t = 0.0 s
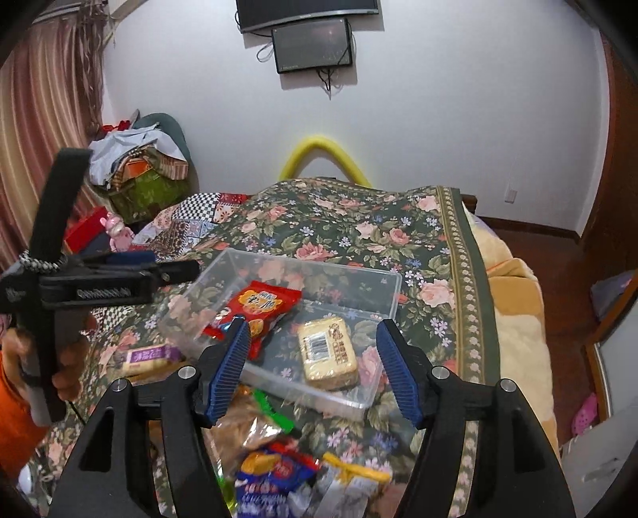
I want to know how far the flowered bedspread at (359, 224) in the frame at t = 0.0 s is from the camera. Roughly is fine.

About 0.49m.

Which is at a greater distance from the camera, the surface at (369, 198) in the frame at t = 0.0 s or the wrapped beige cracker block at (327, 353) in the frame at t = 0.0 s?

The surface at (369, 198) in the frame at t = 0.0 s.

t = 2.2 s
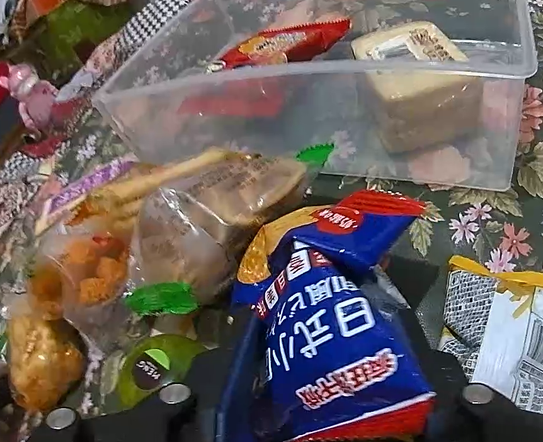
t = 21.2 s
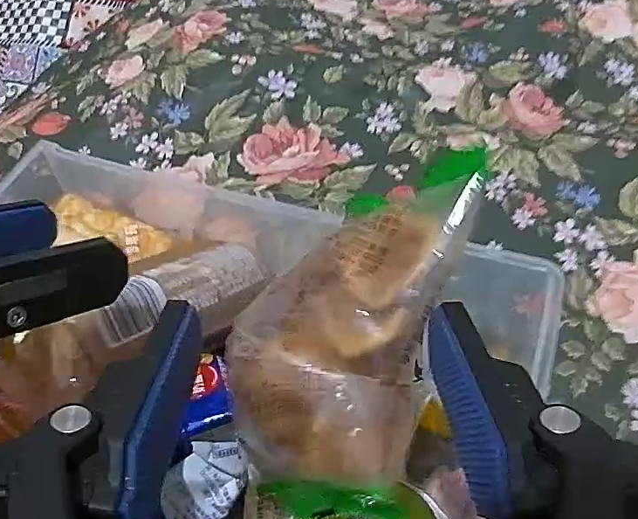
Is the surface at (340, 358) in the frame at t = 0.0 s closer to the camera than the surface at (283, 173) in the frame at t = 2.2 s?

No.

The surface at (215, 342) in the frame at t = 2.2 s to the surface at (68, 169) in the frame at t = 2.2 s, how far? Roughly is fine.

About 0.26m.

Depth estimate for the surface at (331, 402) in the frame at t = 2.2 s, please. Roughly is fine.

About 0.08m.

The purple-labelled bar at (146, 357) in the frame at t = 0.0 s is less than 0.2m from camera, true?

No.

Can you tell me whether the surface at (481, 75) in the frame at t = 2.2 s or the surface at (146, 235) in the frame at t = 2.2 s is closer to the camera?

The surface at (481, 75) in the frame at t = 2.2 s.

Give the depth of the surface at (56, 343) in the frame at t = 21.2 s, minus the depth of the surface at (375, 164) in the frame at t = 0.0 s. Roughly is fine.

-1.13m.

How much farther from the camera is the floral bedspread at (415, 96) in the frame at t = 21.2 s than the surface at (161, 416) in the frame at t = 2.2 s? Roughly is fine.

0.27m.

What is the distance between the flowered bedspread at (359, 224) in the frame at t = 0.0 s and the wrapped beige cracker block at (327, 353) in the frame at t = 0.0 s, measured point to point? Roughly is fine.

About 0.32m.

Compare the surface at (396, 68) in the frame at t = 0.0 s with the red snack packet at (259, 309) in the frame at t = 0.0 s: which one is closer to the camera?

The red snack packet at (259, 309) in the frame at t = 0.0 s.

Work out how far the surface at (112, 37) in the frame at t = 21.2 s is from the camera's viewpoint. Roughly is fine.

About 0.43m.

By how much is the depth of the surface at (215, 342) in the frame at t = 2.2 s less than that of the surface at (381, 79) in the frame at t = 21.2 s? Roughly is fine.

0.18m.

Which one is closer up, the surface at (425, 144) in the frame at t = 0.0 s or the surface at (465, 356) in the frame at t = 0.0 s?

The surface at (465, 356) in the frame at t = 0.0 s.

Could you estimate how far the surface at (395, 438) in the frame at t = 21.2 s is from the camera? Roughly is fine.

About 0.11m.

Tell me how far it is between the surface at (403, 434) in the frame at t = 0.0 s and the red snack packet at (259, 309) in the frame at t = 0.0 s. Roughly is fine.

About 0.22m.

